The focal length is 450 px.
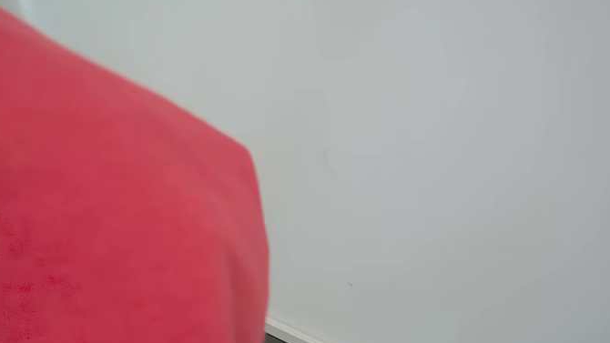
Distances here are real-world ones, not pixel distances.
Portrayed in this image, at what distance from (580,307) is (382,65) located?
0.357 meters

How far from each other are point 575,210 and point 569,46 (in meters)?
0.164

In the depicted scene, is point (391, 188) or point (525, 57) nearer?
point (525, 57)

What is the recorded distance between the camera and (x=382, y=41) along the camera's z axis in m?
0.572

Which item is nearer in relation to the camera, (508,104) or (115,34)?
(508,104)

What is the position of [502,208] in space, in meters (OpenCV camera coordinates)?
(0.219, 0.046, 0.561)

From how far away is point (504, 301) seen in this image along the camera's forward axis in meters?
0.585

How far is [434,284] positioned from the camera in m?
0.618

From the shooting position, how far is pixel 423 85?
56.4cm

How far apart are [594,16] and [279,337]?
571mm

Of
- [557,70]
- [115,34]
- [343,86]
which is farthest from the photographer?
[115,34]

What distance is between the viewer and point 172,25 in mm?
693

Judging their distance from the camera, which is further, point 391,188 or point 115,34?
point 115,34

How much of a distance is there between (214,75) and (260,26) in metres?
0.102

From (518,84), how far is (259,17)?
0.313 metres

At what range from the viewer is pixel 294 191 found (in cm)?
67.5

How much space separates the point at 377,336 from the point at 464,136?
0.315m

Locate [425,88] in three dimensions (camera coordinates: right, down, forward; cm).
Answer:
(12.8, -8.8, 56.5)

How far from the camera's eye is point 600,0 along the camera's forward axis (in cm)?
48.2

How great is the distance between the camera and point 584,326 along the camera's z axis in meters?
0.552

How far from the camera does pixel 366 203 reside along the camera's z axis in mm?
632

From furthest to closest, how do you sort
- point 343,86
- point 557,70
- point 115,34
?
point 115,34, point 343,86, point 557,70

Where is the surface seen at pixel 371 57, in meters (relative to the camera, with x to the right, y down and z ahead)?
(0.070, -0.128, 0.581)
